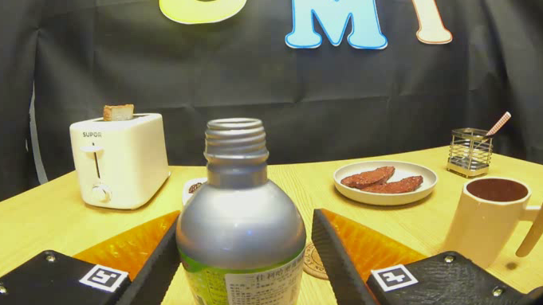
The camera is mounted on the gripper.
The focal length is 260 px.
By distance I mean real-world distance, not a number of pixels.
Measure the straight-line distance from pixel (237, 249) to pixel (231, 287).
28 mm

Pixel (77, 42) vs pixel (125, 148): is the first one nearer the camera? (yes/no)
No

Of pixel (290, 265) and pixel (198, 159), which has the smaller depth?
Pixel (290, 265)

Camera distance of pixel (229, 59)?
627 mm

